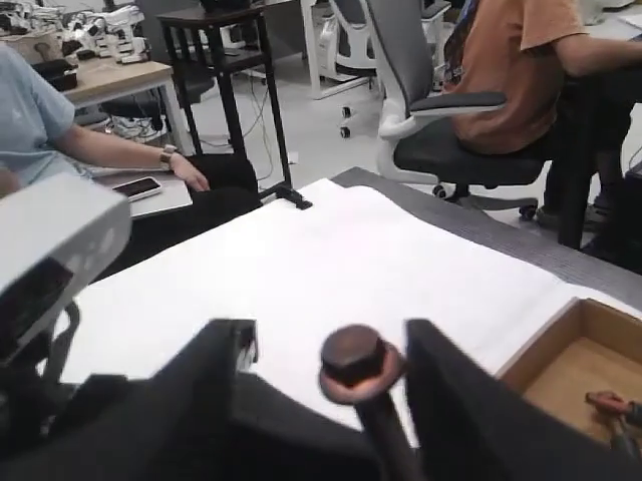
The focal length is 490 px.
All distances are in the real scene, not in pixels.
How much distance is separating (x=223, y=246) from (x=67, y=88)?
1108mm

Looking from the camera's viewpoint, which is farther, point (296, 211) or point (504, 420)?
point (296, 211)

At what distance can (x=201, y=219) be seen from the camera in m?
1.096

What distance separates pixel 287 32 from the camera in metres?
3.933

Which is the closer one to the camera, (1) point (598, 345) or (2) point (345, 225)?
(1) point (598, 345)

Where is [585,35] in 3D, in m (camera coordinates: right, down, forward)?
(0.595, -0.412, 1.121)

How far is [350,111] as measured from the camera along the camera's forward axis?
123.11 inches

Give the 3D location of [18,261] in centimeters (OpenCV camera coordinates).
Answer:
(-7.0, 1.0, 11.6)

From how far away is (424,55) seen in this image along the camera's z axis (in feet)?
5.364

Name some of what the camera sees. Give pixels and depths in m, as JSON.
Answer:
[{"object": "bolt", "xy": [356, 364], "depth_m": 0.111}, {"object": "white-covered table", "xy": [302, 252], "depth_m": 0.632}, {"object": "cardboard box", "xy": [562, 346], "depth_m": 0.445}]

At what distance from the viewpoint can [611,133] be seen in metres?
1.436

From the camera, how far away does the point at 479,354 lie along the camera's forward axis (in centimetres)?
45.7

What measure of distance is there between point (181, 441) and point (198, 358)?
0.062 feet

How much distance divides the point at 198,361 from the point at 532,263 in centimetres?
54.5

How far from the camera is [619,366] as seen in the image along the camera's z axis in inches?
16.84

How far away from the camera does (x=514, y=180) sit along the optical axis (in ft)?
4.819

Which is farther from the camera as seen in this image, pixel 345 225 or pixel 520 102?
pixel 520 102

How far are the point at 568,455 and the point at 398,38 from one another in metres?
1.535
